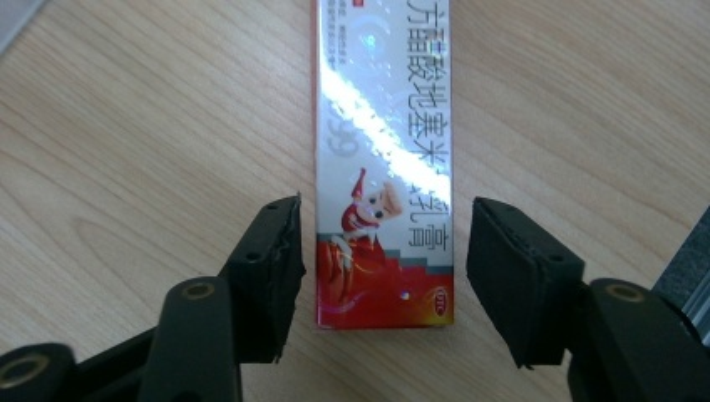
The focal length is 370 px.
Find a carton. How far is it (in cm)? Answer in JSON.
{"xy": [385, 168], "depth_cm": 9.1}
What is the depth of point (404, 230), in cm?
9.1
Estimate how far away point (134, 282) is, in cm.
12.7
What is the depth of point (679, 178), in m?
0.132
